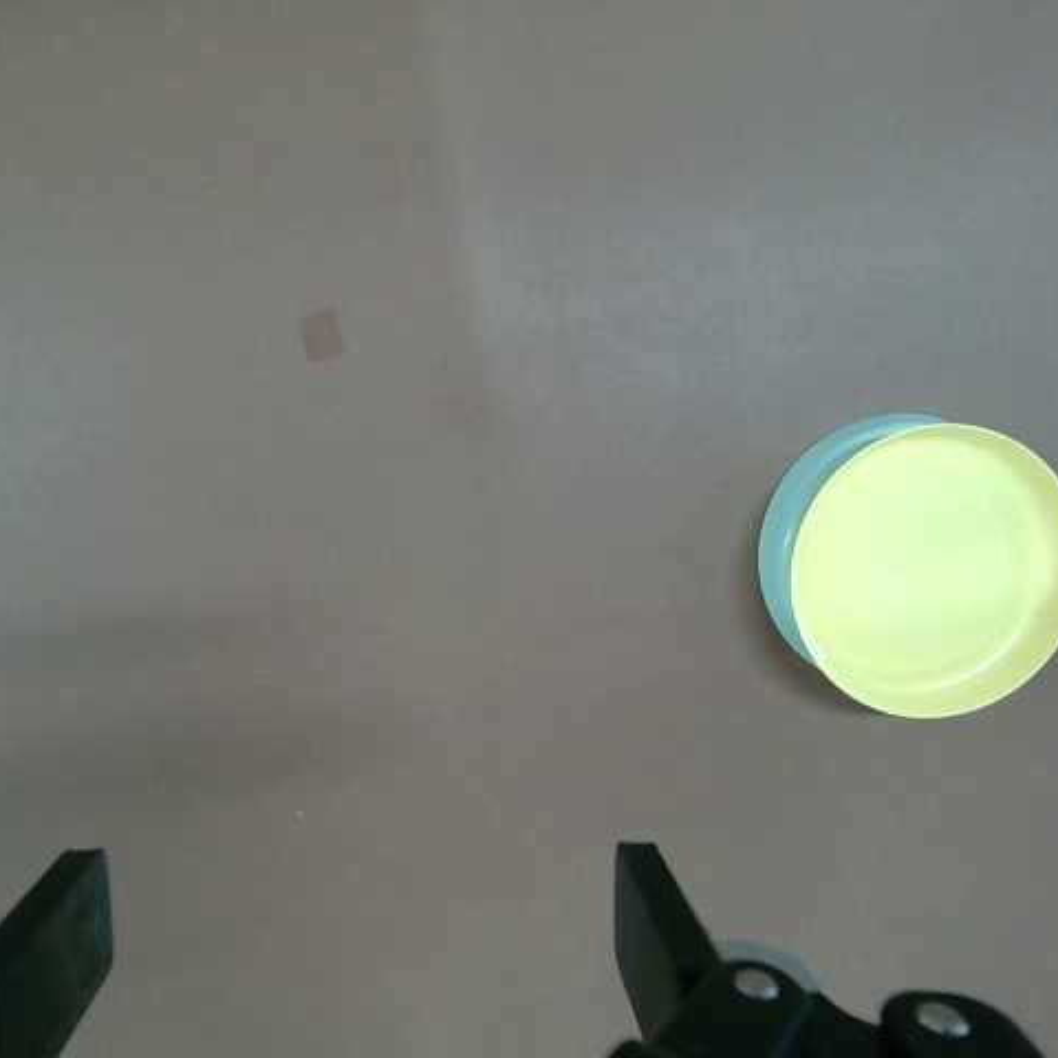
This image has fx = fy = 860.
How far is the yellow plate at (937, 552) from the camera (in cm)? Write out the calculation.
True span: about 17.6 cm
Edge pixels: (894, 438), (982, 703)
Span in the image = sqrt((982 - 894)^2 + (703 - 438)^2) = 279 px
Depth = focal length * true span / span in the image = 860 * 17.6 / 279 = 54.3 cm
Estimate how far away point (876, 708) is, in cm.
52.5
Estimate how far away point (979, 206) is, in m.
0.538
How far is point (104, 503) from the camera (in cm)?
56.0
